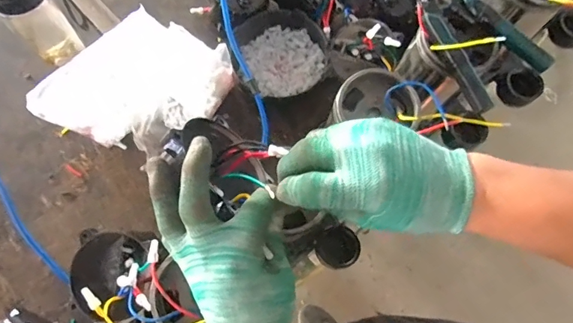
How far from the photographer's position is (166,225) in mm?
330

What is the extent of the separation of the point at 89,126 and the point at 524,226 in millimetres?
534

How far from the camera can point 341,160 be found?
0.993ft

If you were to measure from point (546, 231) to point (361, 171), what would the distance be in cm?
14.9

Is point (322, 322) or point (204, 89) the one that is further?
point (322, 322)

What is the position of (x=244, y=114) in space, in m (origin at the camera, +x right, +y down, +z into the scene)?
(-0.065, -0.072, 0.644)

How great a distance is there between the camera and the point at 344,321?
1277 mm

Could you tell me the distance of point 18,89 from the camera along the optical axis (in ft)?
2.035

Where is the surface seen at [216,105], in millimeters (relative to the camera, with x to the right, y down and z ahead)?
(-103, -82, 613)

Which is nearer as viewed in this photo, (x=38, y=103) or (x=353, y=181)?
(x=353, y=181)

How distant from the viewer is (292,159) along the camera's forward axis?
322 mm

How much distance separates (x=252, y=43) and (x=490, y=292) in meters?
1.256

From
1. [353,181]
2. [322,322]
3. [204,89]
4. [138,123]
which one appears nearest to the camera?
[353,181]

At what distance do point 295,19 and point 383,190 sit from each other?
1.429 ft

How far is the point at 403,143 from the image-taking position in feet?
1.039

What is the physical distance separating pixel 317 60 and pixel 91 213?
39.7cm

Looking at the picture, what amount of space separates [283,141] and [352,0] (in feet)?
0.903

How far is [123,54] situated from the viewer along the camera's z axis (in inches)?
23.46

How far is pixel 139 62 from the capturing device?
597mm

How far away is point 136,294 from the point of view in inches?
15.80

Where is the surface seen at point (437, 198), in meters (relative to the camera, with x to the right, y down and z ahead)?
(0.112, 0.028, 0.318)

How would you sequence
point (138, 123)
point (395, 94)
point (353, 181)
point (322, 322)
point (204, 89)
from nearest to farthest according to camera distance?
1. point (353, 181)
2. point (395, 94)
3. point (138, 123)
4. point (204, 89)
5. point (322, 322)

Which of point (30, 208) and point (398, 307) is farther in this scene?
point (398, 307)
